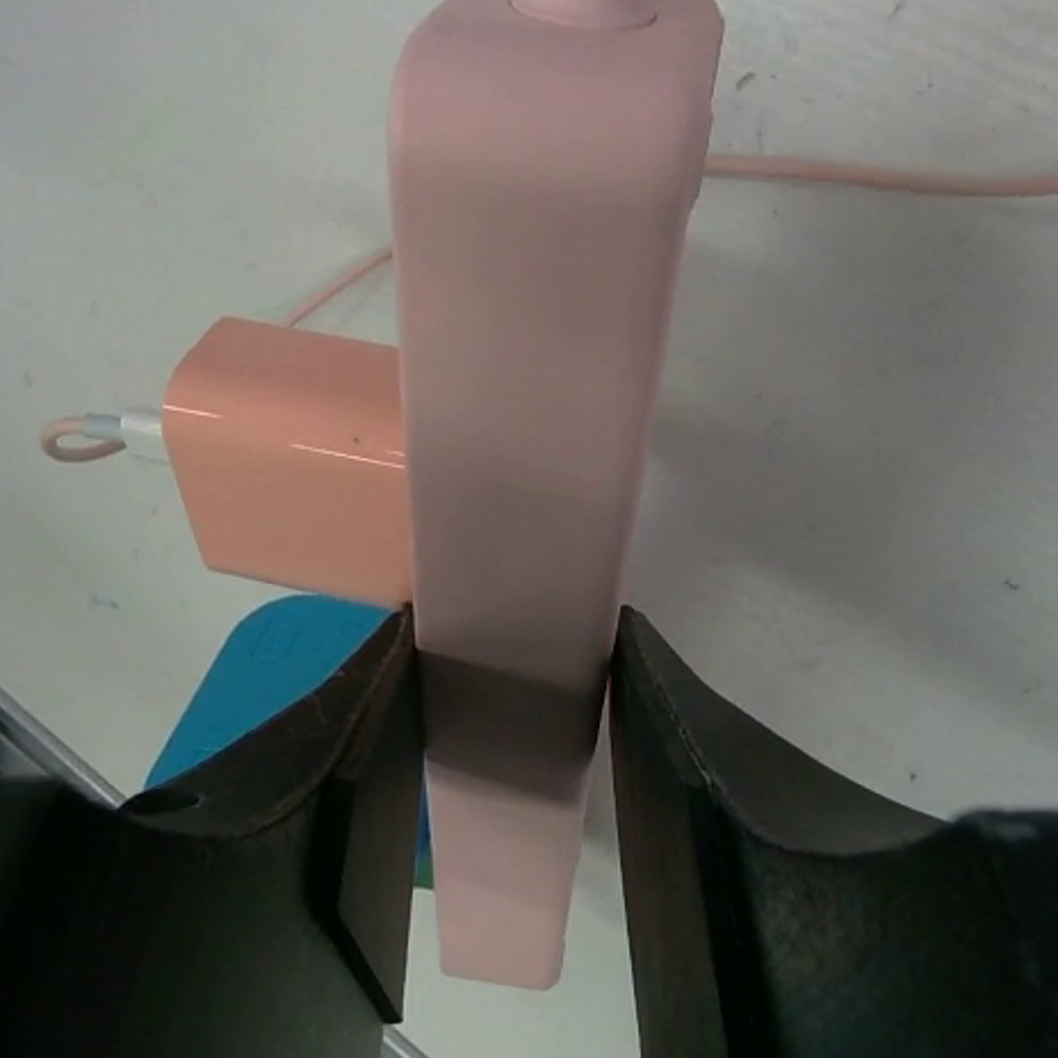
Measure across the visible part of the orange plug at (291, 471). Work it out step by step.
Physical span ≈ 4.1 cm
Edge pixels: (272, 582), (316, 333)
Apparent span = sqrt((316 - 272)^2 + (582 - 333)^2) = 253 px
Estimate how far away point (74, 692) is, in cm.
34.3
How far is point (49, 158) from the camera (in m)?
0.257
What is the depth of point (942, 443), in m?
0.168
